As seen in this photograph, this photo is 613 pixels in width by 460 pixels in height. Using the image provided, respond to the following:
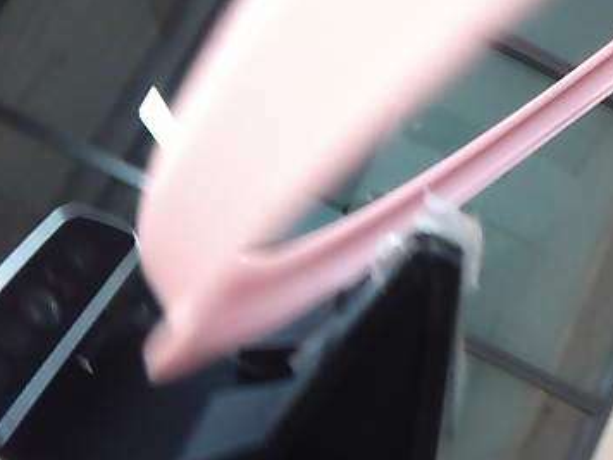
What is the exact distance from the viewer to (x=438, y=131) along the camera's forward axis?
9.671 ft

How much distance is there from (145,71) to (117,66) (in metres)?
0.121

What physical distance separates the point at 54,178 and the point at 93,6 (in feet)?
2.360

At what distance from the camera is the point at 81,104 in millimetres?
3365

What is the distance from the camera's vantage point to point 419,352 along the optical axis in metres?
0.130

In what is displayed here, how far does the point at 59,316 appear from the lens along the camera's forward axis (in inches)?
8.23

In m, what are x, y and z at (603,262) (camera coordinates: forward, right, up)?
(2.865, 1.124, -0.126)

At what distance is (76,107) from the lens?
335.6 centimetres

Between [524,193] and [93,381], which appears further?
[524,193]

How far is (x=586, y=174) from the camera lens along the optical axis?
2908mm

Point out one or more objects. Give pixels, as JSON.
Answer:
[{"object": "ring lid", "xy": [421, 59]}]

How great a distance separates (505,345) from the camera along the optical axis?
9.261ft

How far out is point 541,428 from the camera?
2.782 m

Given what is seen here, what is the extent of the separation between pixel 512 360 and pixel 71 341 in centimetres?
276.6

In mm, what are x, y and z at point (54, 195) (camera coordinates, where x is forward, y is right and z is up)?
(3441, -1037, 146)

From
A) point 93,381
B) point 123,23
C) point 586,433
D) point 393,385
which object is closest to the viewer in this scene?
point 393,385

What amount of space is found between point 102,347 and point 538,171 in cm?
287.0

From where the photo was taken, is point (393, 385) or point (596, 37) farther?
point (596, 37)
